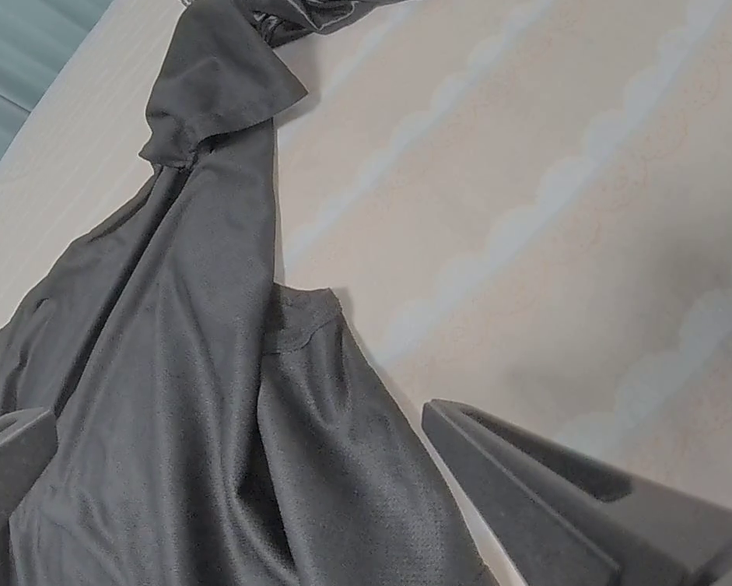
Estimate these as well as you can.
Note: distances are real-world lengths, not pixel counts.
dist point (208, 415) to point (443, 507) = 124 millimetres
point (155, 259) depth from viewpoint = 263 millimetres
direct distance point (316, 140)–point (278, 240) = 67 millimetres
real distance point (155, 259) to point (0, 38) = 1523 millimetres
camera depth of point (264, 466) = 179 millimetres
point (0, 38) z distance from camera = 839 millimetres
